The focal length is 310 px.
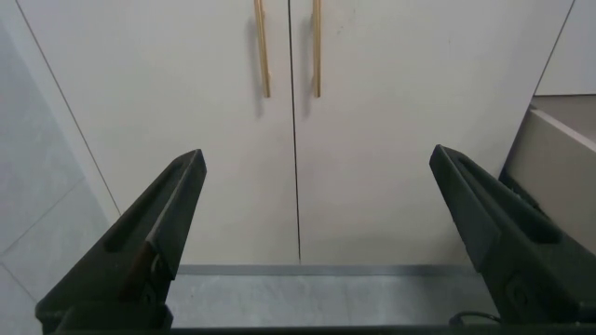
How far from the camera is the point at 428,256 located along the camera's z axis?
0.748 metres

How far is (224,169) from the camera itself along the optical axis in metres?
0.617

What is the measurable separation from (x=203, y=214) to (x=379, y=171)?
1.300 feet

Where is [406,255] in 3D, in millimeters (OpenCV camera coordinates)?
(269, 210, 749)

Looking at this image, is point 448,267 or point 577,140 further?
point 448,267

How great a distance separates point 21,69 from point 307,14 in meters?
0.484

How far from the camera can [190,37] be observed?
47.5 centimetres

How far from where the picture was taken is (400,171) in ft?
2.002

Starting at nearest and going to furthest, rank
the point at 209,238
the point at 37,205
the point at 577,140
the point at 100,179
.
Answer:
1. the point at 577,140
2. the point at 37,205
3. the point at 100,179
4. the point at 209,238

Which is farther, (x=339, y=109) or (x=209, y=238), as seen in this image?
(x=209, y=238)

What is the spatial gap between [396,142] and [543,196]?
0.269 m

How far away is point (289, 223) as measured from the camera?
698mm

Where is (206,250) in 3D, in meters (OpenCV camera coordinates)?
(-0.229, 0.200, 0.753)

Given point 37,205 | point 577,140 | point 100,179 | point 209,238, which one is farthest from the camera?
point 209,238

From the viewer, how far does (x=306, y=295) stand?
2.695 ft

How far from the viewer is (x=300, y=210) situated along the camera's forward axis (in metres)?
0.675

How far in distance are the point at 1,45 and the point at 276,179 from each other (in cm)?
49.8

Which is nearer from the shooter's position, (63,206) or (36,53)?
(36,53)

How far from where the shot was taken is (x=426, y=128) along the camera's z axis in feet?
1.825

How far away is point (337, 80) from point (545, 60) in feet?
1.099

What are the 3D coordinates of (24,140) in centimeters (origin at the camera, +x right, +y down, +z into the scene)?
(-46.7, -5.2, 51.0)

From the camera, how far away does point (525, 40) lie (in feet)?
1.538

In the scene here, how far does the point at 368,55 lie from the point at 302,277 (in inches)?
24.50
